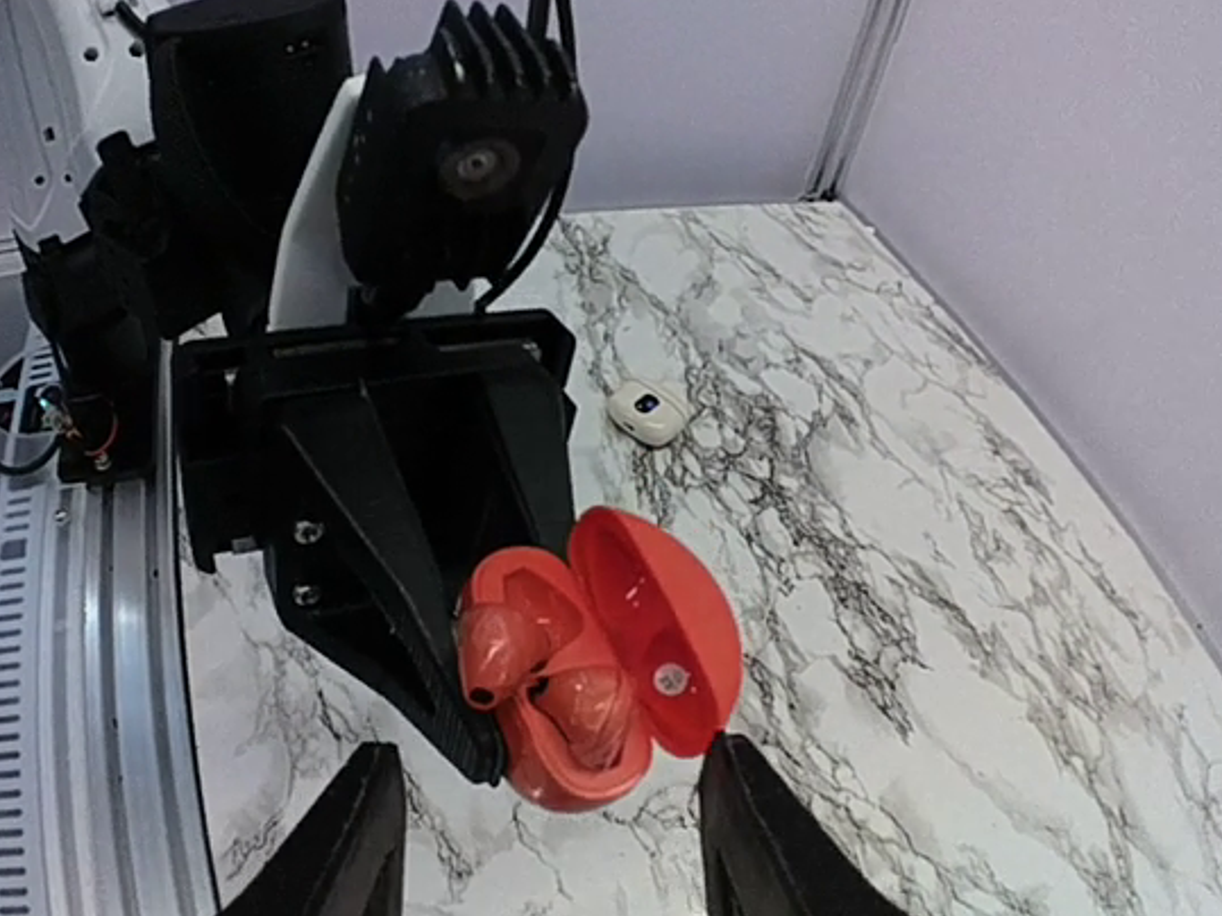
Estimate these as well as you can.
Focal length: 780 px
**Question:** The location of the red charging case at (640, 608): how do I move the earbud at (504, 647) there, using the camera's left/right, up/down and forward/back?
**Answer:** Right: 2.3 centimeters, then up: 0.4 centimeters, then forward: 0.7 centimeters

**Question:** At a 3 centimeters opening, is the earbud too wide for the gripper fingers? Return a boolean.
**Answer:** False

